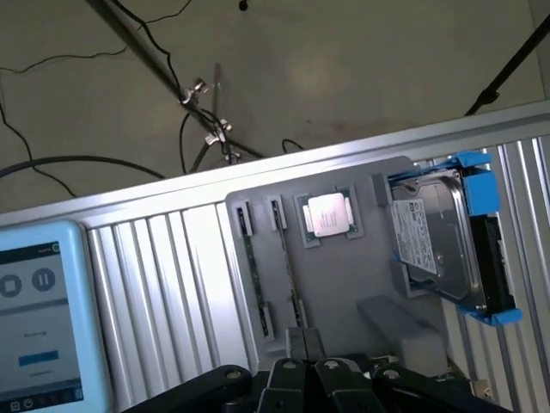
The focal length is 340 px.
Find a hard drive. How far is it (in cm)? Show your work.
Location: (449, 249)
Opposite edges: (434, 172), (462, 307)
Span in the image = √((462 − 434)² + (307 − 172)²) = 138 px
Actual span ≈ 10.0 cm
Distance = focal length × actual span / span in the image = 340 × 10.0 / 138 = 24.6 cm
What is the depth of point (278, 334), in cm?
36.3
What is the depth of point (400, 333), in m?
0.249
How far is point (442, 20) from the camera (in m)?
1.238
